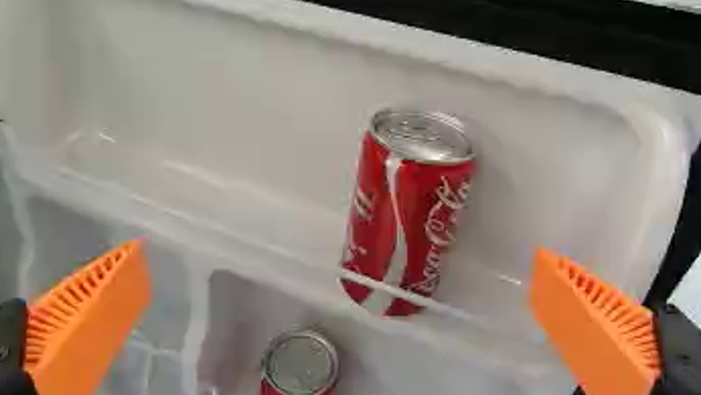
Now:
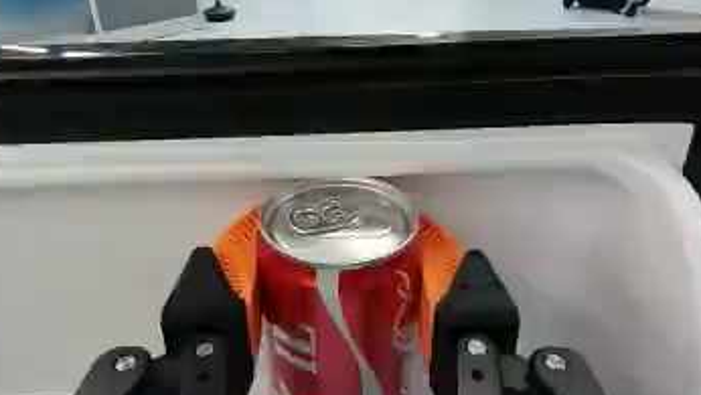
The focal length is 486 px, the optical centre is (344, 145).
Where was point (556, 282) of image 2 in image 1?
[562, 203]
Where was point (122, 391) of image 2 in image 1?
on the gripper
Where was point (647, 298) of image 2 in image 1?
[618, 219]
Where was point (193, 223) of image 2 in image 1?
[309, 68]
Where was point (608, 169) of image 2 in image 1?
[626, 113]
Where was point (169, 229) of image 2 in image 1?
[292, 68]
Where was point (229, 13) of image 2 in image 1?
out of view
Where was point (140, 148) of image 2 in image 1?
[291, 4]
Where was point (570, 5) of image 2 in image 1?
out of view
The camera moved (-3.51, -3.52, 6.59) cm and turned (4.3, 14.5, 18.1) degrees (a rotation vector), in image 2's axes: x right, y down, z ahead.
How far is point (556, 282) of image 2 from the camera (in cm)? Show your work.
Match in image 1: (562, 203)
Lens distortion: small
Corrected for the turn = (562, 203) rotated by (-4.3, -14.5, -18.1) degrees = (441, 186)
Shift in x = 441 − 556 = -115 px
Pixels from centre = 441 − 344 = 97 px
Depth = (focal length × move right − pixels from centre × move ahead) / shift = (486 × (-3.51) − 97 × 6.59) / (-115) = (-1705.86 − 639.23) / (-115) = -2345.09 / (-115) = 20.4 cm
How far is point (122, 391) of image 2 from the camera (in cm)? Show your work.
Match in image 1: it moves with the camera, so can't triangulate
Estimated depth ≈ 11.4 cm
